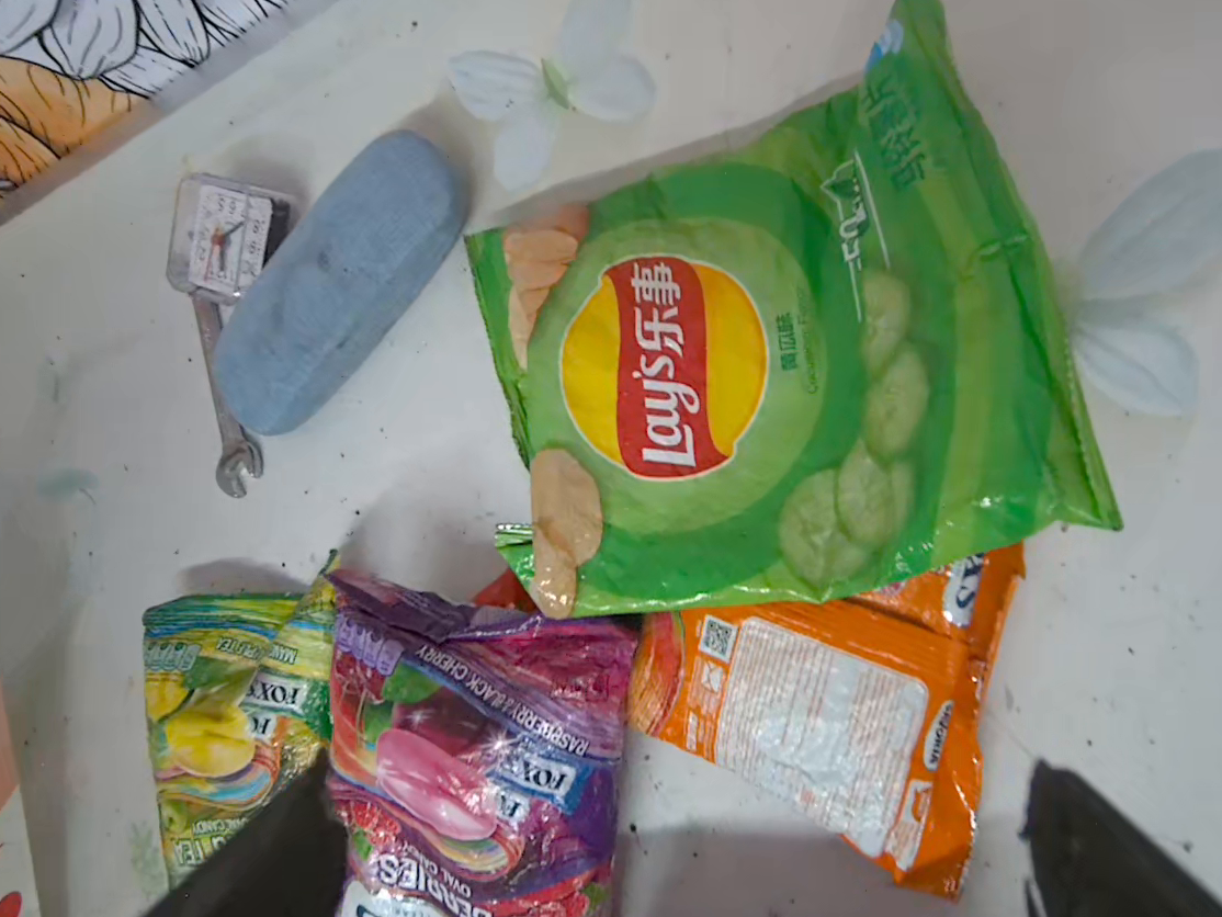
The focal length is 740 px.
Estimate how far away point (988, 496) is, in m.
0.197
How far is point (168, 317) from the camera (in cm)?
43.2
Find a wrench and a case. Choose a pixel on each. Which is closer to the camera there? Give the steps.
Wrench: at (233, 454), depth ≈ 38.9 cm
Case: at (339, 284), depth ≈ 34.0 cm
Compare the depths: 34.0 < 38.9
Closer to the camera: case
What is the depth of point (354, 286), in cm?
33.9
